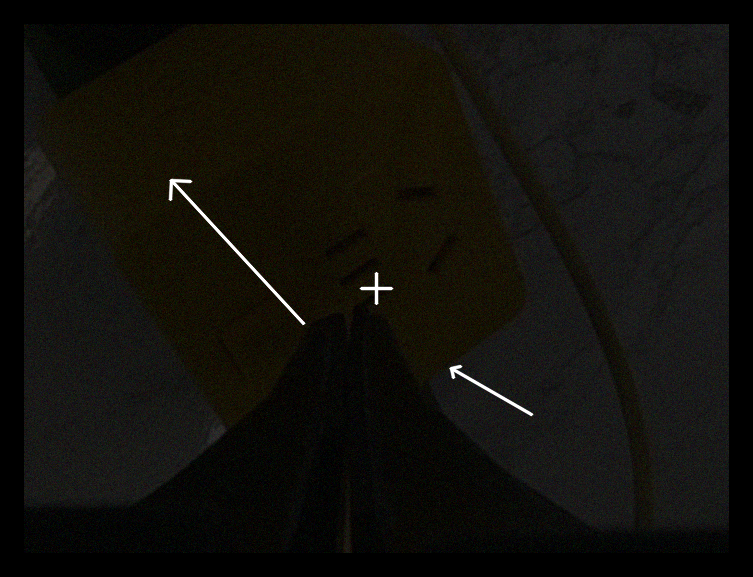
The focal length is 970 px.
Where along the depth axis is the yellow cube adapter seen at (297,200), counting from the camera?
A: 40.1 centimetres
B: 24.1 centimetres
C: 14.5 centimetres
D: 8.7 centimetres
C
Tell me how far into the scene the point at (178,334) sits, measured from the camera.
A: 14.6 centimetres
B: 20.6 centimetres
A
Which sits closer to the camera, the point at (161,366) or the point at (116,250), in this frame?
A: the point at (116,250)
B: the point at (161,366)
A
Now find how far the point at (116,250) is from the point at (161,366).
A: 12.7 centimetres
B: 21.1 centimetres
A
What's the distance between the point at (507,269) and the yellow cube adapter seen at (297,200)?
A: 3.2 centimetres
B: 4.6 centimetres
B
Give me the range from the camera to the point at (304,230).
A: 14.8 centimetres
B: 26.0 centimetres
A
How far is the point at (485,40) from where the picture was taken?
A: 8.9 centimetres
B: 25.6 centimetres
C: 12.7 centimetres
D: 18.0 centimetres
B
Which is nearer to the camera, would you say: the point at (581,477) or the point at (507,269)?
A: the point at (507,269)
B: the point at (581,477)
A
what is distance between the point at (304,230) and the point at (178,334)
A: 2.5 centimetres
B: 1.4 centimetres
A
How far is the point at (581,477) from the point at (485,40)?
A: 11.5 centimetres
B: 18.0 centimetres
B
